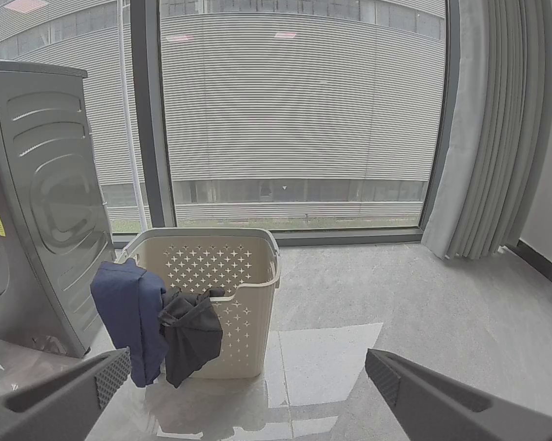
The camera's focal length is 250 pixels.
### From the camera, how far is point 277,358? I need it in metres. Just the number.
0.693

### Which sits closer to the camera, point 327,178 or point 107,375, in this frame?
point 107,375

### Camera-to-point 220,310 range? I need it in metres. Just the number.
0.487

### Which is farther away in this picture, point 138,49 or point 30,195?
point 138,49

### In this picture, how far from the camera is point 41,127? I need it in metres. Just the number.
0.436

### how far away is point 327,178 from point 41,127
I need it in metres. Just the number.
1.177

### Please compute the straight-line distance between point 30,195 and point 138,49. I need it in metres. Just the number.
0.701

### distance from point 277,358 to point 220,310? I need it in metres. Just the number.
0.330

